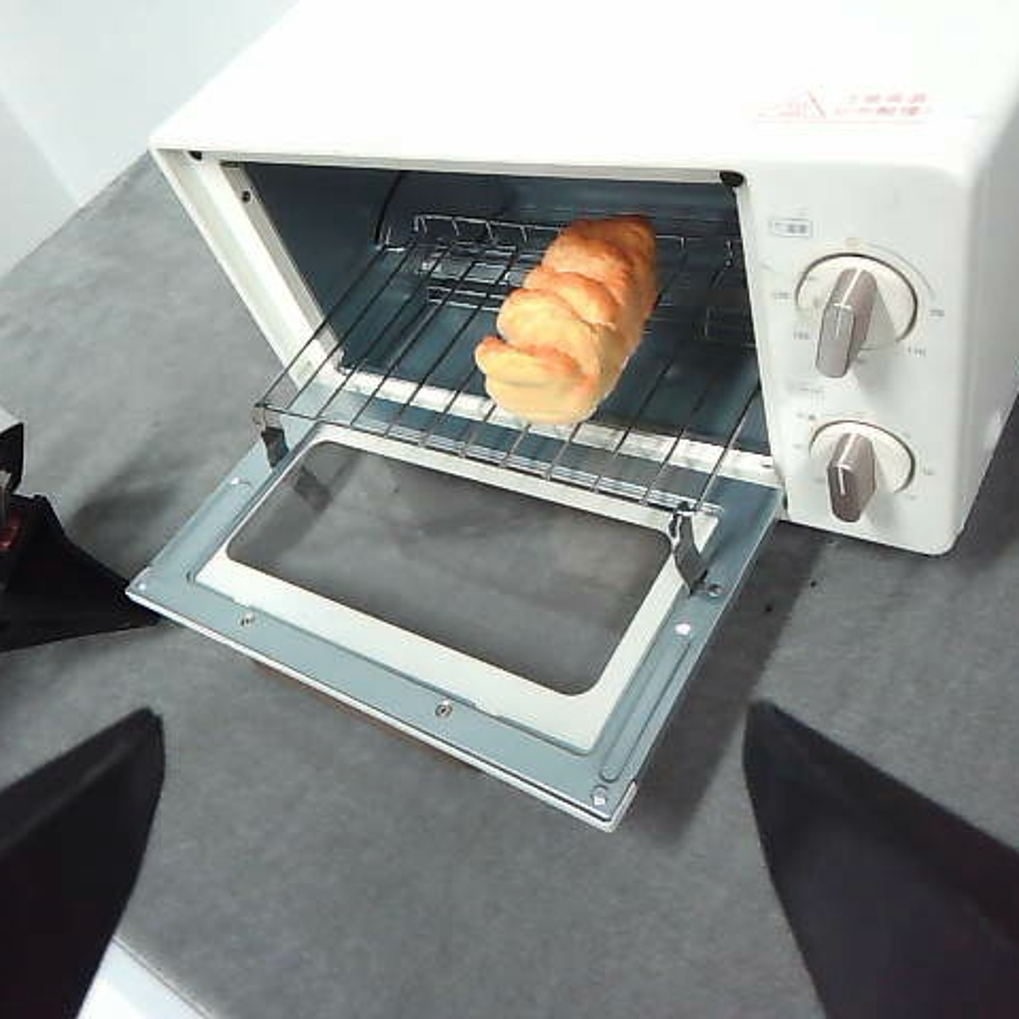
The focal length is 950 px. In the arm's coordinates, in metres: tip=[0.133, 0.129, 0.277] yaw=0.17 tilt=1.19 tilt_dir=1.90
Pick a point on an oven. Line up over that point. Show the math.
Oven: at (648, 126)
Spot straight below the gripper: below the image
Offset right in the image ≈ 0.049 m
Offset up in the image ≈ 0.248 m
Image right, in the arm's axes = (cos(yaw), sin(yaw)) = (cos(0.17), sin(0.17)) = (0.986, 0.169)
Image up, in the arm's axes = (-sin(yaw), cos(yaw)) = (-0.169, 0.986)
Move = offset right × image right + offset up × image up = 0.049 × (0.986, 0.169) + 0.248 × (-0.169, 0.986) = (0.006, 0.253) m
Target = tip + move = (0.133, 0.129) + (0.006, 0.253) = (0.139, 0.382) m
Distance to move = √(0.006² + 0.253²) = 0.253 m
Already lined up (within 0.02 m)? 0.253 ≥ 0.02, so no
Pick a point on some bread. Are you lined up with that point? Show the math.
Bread: at (574, 321)
Spot straight below the gripper: below the image
Offset right in the image ≈ 0.003 m
Offset up in the image ≈ 0.270 m
Image right, in the arm's axes = (cos(yaw), sin(yaw)) = (cos(0.17), sin(0.17)) = (0.986, 0.169)
Image up, in the arm's axes = (-sin(yaw), cos(yaw)) = (-0.169, 0.986)
Move = offset right × image right + offset up × image up = 0.003 × (0.986, 0.169) + 0.270 × (-0.169, 0.986) = (-0.043, 0.267) m
Target = tip + move = (0.133, 0.129) + (-0.043, 0.267) = (0.090, 0.396) m
Distance to move = √((-0.043)² + 0.267²) = 0.270 m
Lined up (within 0.02 m)? 0.270 ≥ 0.02, so no
